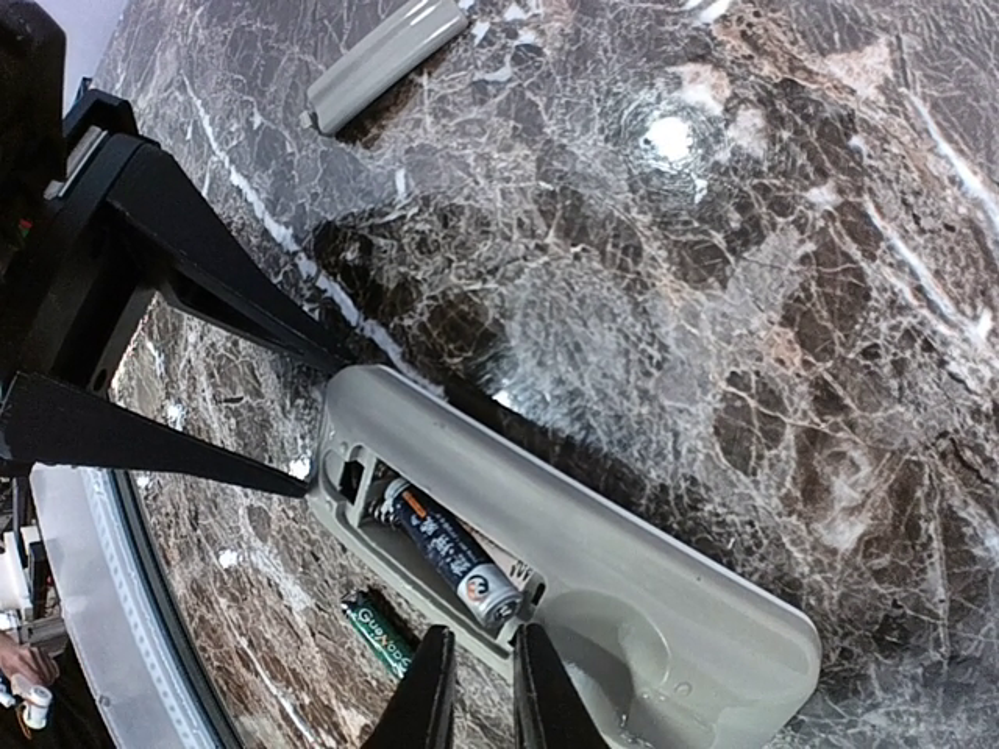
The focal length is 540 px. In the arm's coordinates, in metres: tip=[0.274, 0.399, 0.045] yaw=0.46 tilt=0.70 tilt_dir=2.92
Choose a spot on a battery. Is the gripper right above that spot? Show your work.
Battery: at (448, 546)
Going straight down, the gripper lands at: (557, 591)
Gap right in the picture ≈ -0.013 m
Gap up in the picture ≈ 0.016 m
Picture right, in the arm's axes = (cos(yaw), sin(yaw)) = (cos(0.46), sin(0.46)) = (0.896, 0.444)
Picture up, in the arm's axes = (-sin(yaw), cos(yaw)) = (-0.444, 0.896)
Move = gap right · picture right + gap up · picture up = -0.013 · (0.896, 0.444) + 0.016 · (-0.444, 0.896) = (-0.019, 0.009) m
New position = tip + move = (0.274, 0.399) + (-0.019, 0.009) = (0.255, 0.408) m
Distance to move = √((-0.019)² + 0.009²) = 0.021 m
Lined up (within 0.02 m)? 0.021 ≥ 0.02, so no
